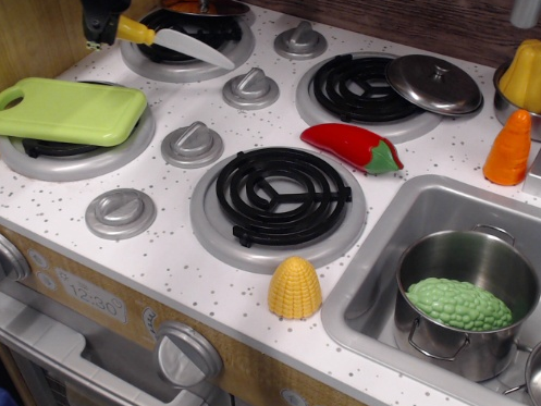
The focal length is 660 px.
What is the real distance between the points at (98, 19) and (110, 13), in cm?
2.4
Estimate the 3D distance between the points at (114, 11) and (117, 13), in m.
0.002
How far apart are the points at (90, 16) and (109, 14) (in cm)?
2.5
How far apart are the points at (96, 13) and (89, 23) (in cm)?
1.1
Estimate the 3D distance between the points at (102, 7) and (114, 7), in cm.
6.6
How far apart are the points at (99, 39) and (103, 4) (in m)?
0.028
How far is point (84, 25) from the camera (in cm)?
55.9
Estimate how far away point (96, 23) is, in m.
0.526
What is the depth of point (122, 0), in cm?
58.5
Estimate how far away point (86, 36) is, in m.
0.578
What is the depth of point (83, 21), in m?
0.554
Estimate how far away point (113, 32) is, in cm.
56.2
